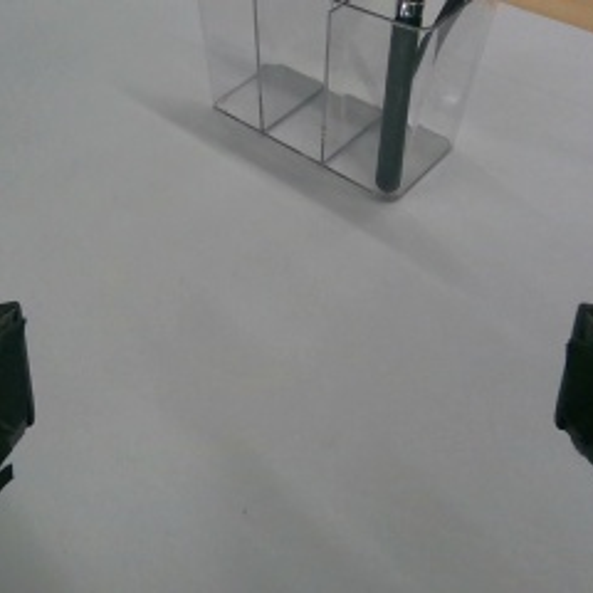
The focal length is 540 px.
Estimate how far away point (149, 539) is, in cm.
18.0
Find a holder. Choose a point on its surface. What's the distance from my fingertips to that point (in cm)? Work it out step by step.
Where the fingertips would meet: pixel (282, 337), depth ≈ 11.2 cm
Holder: pixel (300, 85), depth ≈ 24.7 cm
Ahead = object depth - fingertip depth = 24.7 - 11.2 = 13.5 cm
Right of the fingertips ≈ 1.9 cm
Down from the fingertips ≈ -10.6 cm
Total distance = √(ahead² + right² + down²) = √(13.5² + 1.9² + (-10.6)²) = 17.3 cm
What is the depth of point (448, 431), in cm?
19.2
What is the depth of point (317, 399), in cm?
20.4
